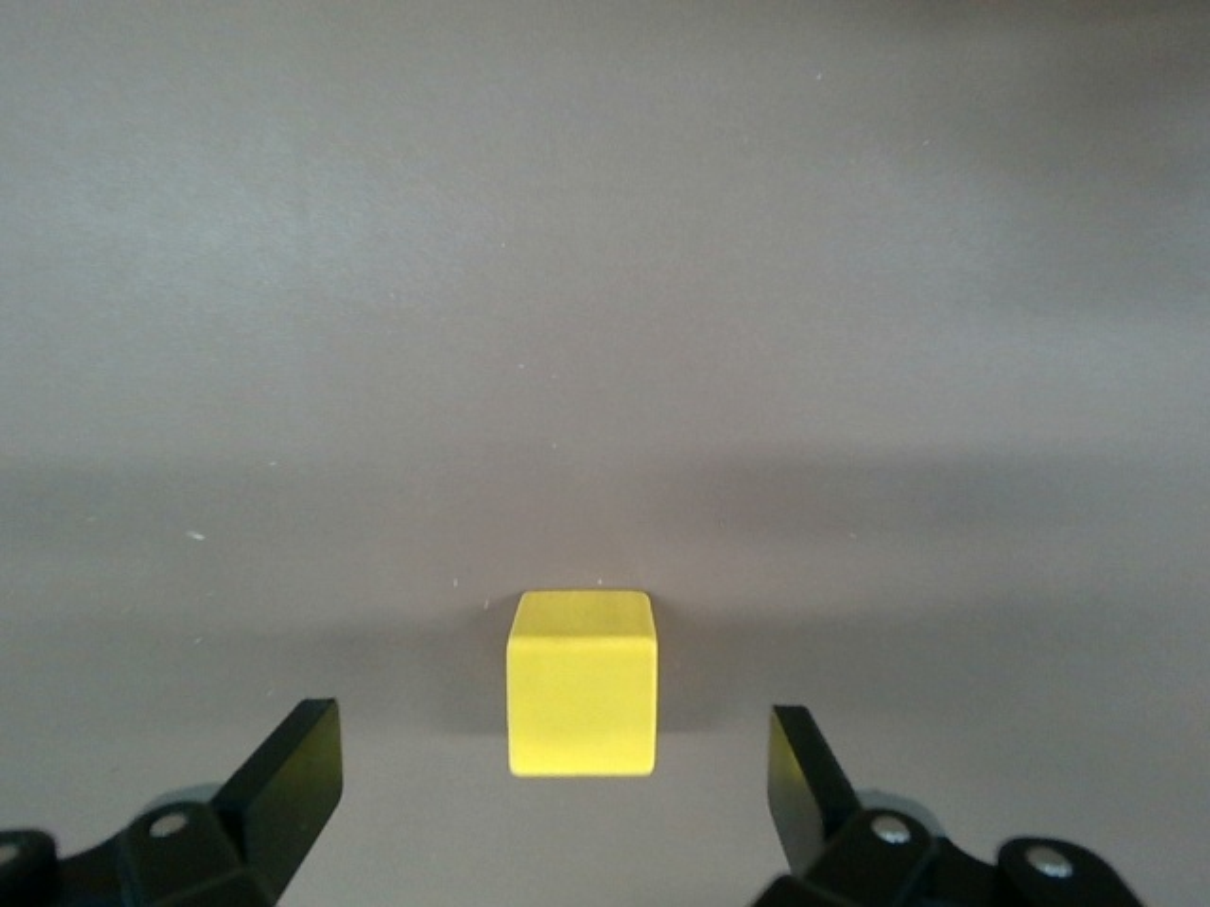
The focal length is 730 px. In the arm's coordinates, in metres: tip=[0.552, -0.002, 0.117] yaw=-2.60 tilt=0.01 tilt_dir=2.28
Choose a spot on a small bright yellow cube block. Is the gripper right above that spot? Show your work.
Small bright yellow cube block: pixel (581, 684)
Going straight down, the gripper lands at: (578, 571)
Error right in the image ≈ 0.002 m
Error up in the image ≈ -0.024 m
Image right, in the arm's axes = (cos(yaw), sin(yaw)) = (cos(-2.60), sin(-2.60)) = (-0.857, -0.516)
Image up, in the arm's axes = (-sin(yaw), cos(yaw)) = (0.516, -0.857)
Move = error right × image right + error up × image up = 0.002 × (-0.857, -0.516) + (-0.024) × (0.516, -0.857) = (-0.014, 0.020) m
Target = tip + move = (0.552, -0.002) + (-0.014, 0.020) = (0.538, 0.018) m
Length of the move = √((-0.014)² + 0.020²) = 0.024 m
Lined up (within 0.02 m)? 0.024 ≥ 0.02, so no
